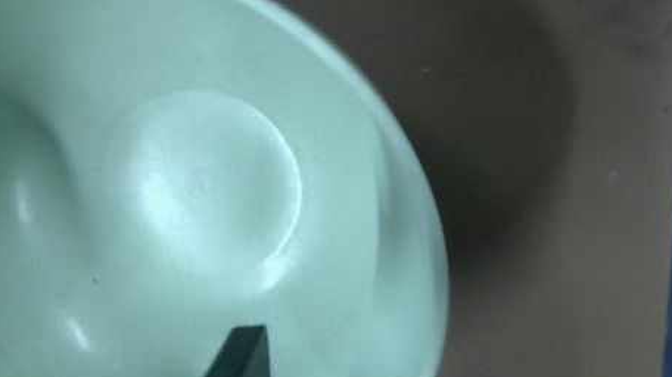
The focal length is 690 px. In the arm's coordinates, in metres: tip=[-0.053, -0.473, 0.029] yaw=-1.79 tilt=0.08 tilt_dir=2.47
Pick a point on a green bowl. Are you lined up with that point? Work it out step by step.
Green bowl: pixel (179, 173)
Spot straight below the gripper: (469, 278)
Error right in the image: about -0.076 m
Error up in the image: about 0.034 m
Image right, in the arm's axes = (cos(yaw), sin(yaw)) = (cos(-1.79), sin(-1.79)) = (-0.217, -0.976)
Image up, in the arm's axes = (-sin(yaw), cos(yaw)) = (0.976, -0.217)
Move = error right * image right + error up * image up = -0.076 * (-0.217, -0.976) + 0.034 * (0.976, -0.217) = (0.050, 0.067) m
Target = tip + move = (-0.053, -0.473) + (0.050, 0.067) = (-0.003, -0.406) m
Length of the move = sqrt(0.050^2 + 0.067^2) = 0.084 m
Lined up (within 0.02 m)? 0.084 >= 0.02, so no
